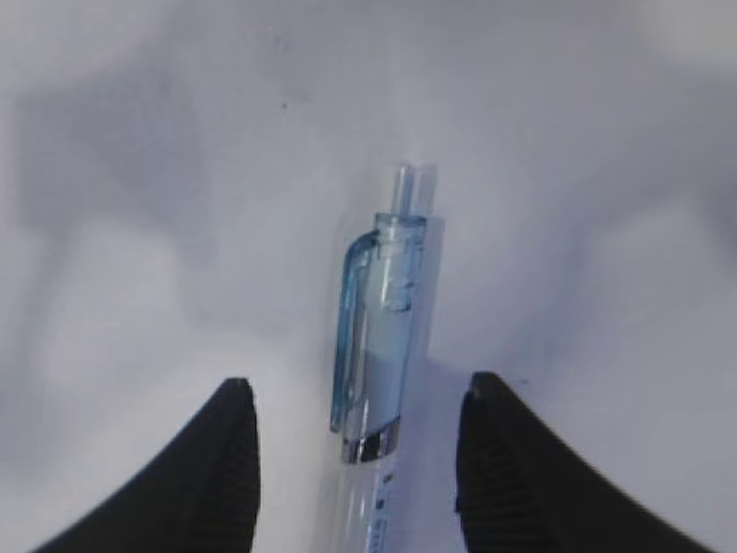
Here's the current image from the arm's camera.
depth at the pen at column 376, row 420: 14.6 cm
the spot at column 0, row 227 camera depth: 14.8 cm
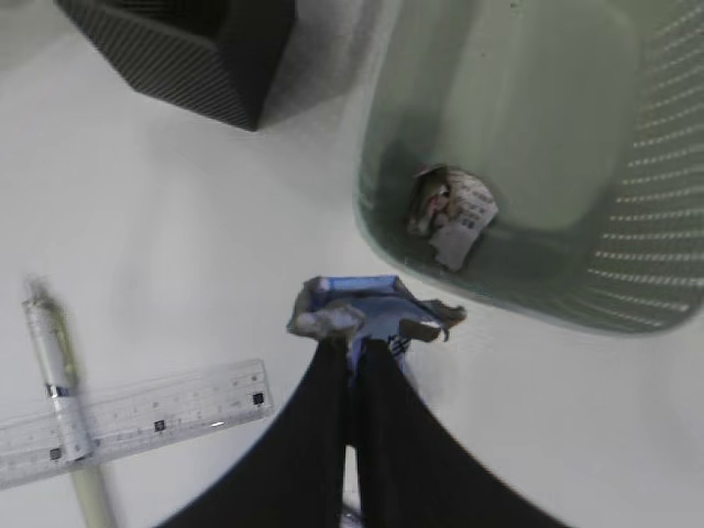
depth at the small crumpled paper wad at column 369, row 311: 12.0 cm
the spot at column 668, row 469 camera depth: 28.9 cm
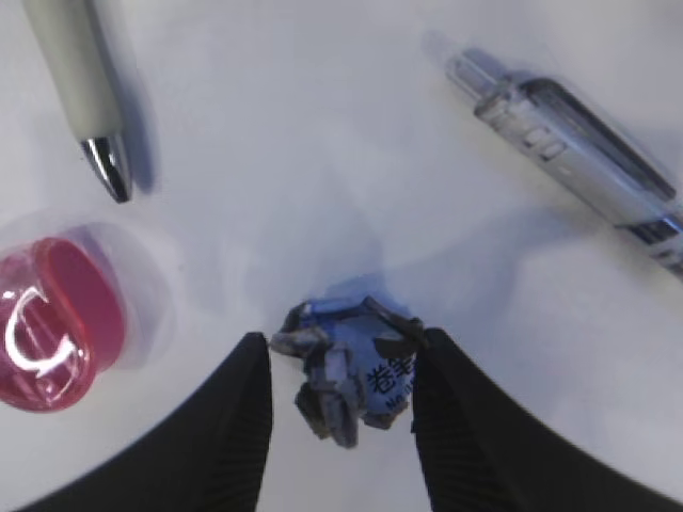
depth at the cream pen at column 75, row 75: 11.5 cm
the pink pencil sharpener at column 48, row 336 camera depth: 12.7 cm
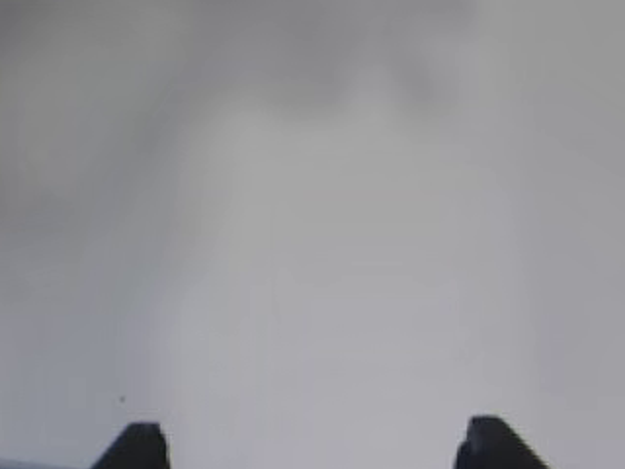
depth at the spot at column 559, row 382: 28.4 cm
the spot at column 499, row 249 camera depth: 28.2 cm
